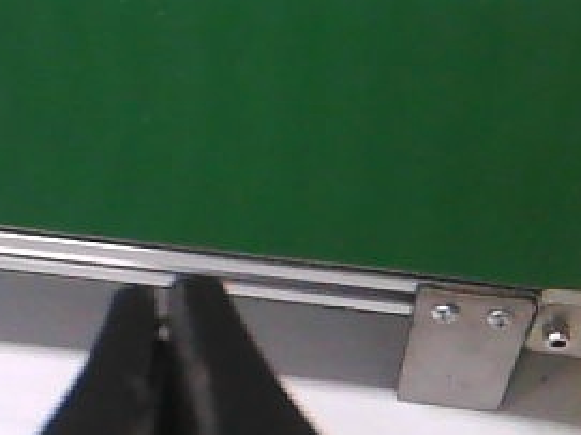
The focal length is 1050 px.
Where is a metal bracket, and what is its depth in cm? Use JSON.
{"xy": [468, 331], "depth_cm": 31.1}
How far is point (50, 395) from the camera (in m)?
0.358
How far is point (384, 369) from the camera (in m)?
0.358
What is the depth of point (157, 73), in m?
0.361
